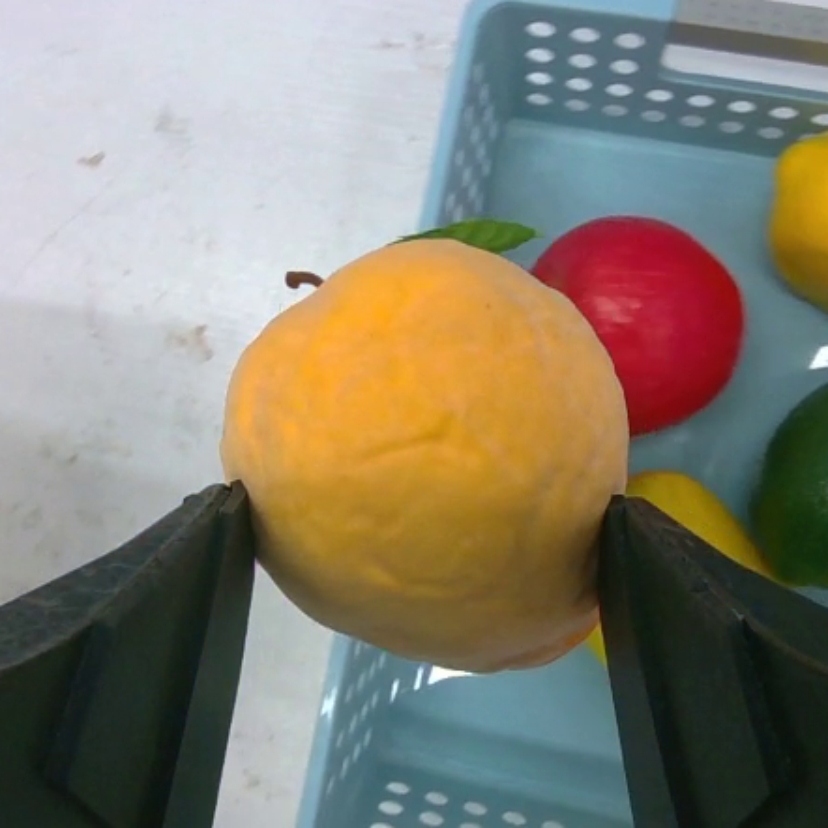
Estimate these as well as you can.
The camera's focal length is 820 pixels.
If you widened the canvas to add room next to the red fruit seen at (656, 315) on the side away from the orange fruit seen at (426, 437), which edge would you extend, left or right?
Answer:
right
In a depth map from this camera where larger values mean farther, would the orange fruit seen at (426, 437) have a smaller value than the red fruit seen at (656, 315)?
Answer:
yes
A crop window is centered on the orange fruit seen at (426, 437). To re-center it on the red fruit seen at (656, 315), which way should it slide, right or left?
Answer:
right
